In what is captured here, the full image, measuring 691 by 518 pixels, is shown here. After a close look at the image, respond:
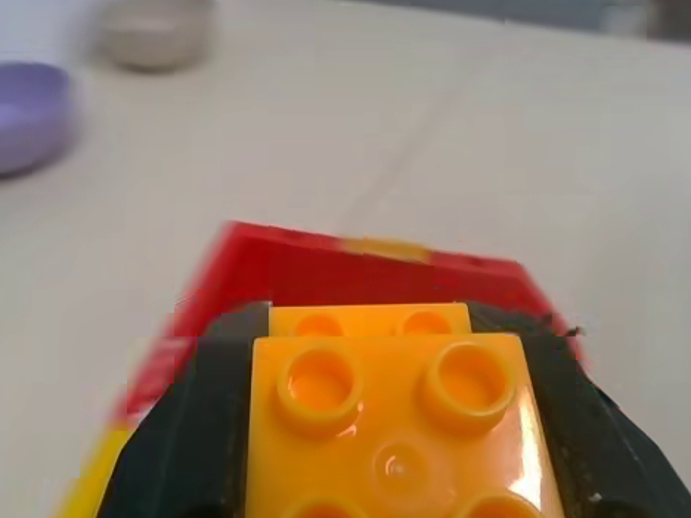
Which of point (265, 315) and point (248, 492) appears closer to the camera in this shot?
point (248, 492)

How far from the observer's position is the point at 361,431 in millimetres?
62

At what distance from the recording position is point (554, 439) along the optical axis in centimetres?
6.3

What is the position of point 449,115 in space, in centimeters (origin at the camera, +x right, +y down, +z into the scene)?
(9.7, -13.5, 55.5)

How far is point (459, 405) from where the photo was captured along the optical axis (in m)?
0.062

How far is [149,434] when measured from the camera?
0.060 metres

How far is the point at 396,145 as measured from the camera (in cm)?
50.9

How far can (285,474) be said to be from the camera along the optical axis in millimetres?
60

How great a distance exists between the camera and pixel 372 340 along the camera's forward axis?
0.224 ft

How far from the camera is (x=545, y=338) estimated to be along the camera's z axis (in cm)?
7.6

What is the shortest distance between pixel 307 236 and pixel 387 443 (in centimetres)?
22.0

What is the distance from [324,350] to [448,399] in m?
0.015

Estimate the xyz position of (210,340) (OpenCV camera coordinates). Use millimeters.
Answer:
(-17, 10, 74)

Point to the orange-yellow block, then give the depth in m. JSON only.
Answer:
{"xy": [397, 478], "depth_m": 0.060}

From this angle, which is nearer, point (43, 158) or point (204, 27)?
point (43, 158)

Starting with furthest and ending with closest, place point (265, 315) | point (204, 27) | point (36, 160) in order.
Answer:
point (204, 27) → point (36, 160) → point (265, 315)
